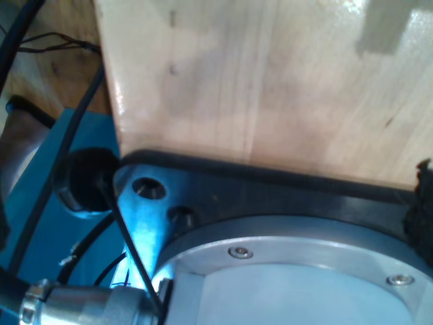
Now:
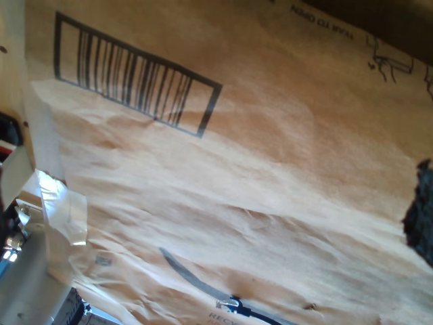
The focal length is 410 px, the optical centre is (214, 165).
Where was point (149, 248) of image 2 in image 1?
out of view
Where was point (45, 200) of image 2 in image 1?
out of view
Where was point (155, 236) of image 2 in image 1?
out of view
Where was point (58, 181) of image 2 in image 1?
out of view
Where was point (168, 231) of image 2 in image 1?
out of view
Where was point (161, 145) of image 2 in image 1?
out of view
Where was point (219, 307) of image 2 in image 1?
out of view
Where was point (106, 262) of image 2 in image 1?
out of view
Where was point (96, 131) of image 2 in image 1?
out of view
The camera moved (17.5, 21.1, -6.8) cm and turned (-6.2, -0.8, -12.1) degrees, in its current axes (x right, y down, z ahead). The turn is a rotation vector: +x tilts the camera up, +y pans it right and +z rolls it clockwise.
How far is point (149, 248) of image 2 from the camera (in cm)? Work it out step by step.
Match in image 1: out of view, so can't triangulate
Depth: about 40.2 cm
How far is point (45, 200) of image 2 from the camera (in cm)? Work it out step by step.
Match in image 1: out of view, so can't triangulate
Depth: about 39.2 cm
